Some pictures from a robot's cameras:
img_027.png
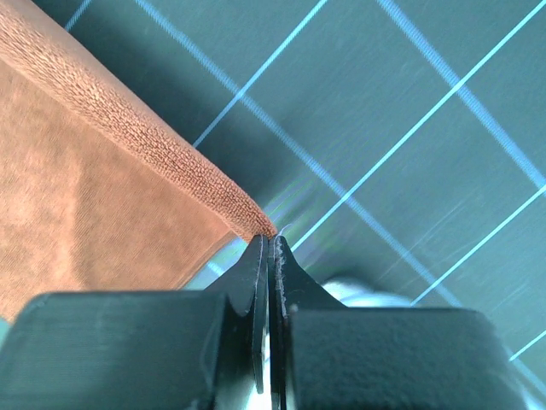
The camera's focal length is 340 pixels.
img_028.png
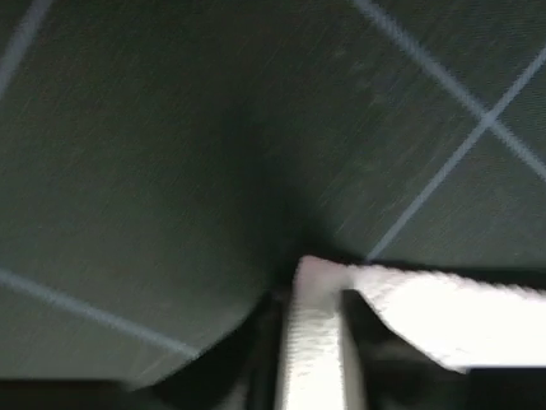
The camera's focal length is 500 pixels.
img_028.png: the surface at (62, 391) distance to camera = 3.5 cm
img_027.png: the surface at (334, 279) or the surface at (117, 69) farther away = the surface at (334, 279)
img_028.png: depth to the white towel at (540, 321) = 16.9 cm
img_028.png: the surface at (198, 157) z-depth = 12.9 cm
